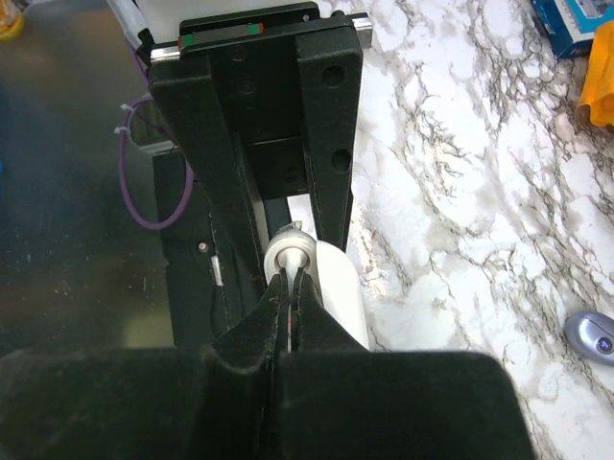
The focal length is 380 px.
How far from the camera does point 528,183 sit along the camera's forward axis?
457 millimetres

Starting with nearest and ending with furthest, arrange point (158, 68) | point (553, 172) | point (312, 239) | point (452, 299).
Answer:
1. point (158, 68)
2. point (312, 239)
3. point (452, 299)
4. point (553, 172)

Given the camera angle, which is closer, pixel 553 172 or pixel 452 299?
pixel 452 299

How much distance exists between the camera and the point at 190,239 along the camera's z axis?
0.449 meters

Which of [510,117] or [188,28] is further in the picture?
[510,117]

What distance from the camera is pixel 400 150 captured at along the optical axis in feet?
1.558

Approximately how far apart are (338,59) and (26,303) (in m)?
0.482

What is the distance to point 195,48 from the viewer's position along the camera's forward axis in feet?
0.409

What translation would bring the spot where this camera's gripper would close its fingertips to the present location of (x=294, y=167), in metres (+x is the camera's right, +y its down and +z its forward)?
(-0.001, -0.051, 0.032)

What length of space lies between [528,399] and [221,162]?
411mm

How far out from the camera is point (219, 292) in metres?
0.430

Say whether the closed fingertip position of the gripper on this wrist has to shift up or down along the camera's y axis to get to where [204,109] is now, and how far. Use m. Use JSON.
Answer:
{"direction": "up", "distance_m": 0.062}

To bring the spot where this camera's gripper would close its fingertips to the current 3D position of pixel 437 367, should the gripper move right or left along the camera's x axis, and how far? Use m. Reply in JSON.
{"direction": "right", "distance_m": 0.017}

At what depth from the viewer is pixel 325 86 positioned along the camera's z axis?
12.8 cm

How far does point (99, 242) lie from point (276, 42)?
41.2cm

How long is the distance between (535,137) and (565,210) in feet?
0.329

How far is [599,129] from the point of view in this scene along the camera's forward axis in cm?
47.4

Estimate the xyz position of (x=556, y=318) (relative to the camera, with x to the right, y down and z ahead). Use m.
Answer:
(0.273, 0.096, 0.411)

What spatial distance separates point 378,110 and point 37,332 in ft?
1.604

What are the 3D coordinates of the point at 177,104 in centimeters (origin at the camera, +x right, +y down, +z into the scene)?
(-4.5, -4.3, 12.6)

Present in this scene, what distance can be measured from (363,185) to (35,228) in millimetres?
407

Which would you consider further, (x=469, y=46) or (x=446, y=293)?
(x=469, y=46)

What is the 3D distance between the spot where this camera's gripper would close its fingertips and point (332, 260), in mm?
17

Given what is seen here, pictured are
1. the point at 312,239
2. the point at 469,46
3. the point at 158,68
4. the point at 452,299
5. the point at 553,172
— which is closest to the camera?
the point at 158,68

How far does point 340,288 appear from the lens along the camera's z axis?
0.485ft

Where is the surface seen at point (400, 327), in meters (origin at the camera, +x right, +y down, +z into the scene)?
(0.100, 0.105, 0.414)

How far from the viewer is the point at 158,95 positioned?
0.123m
